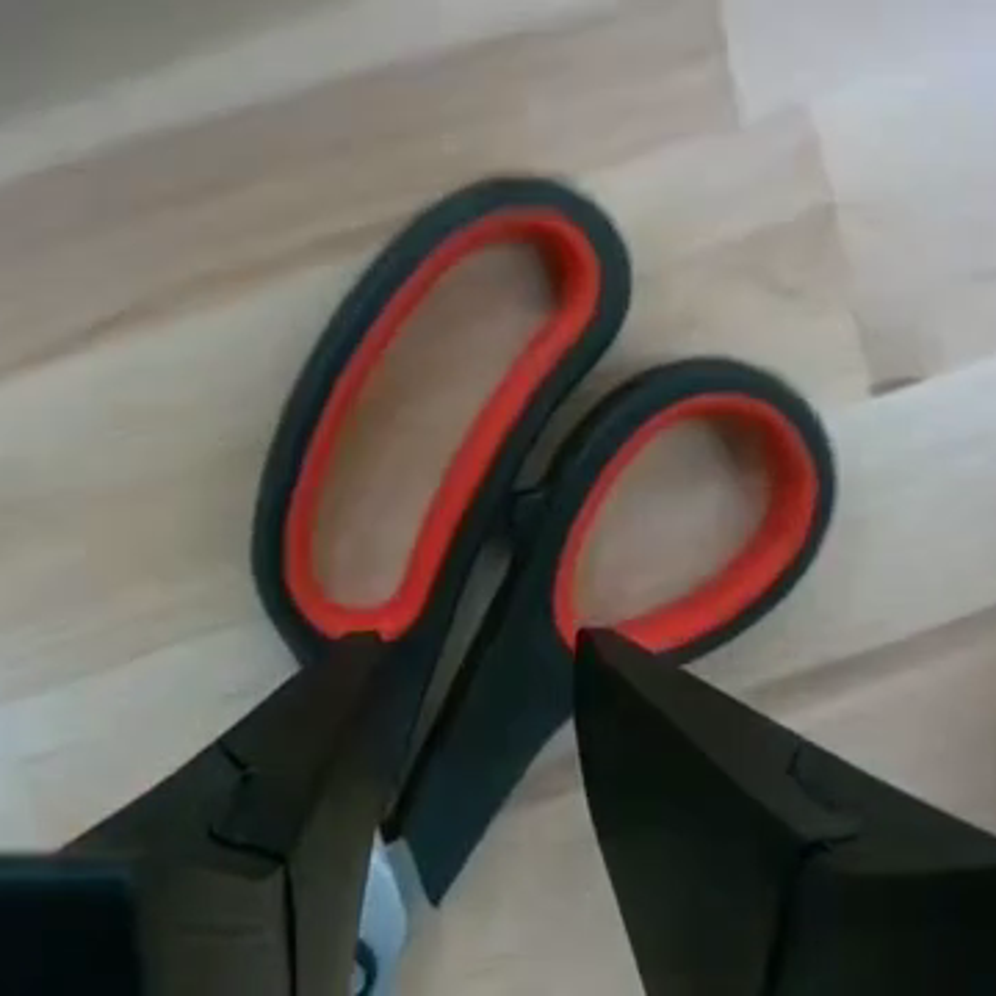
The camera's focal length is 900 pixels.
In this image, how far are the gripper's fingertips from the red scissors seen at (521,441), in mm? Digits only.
33

